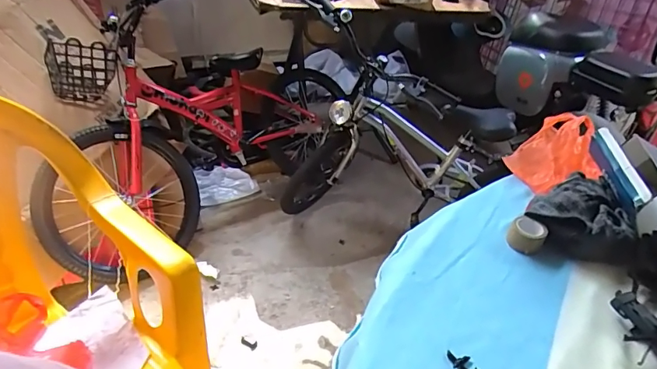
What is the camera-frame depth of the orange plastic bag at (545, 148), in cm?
62.0
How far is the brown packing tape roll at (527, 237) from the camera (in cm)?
50.3
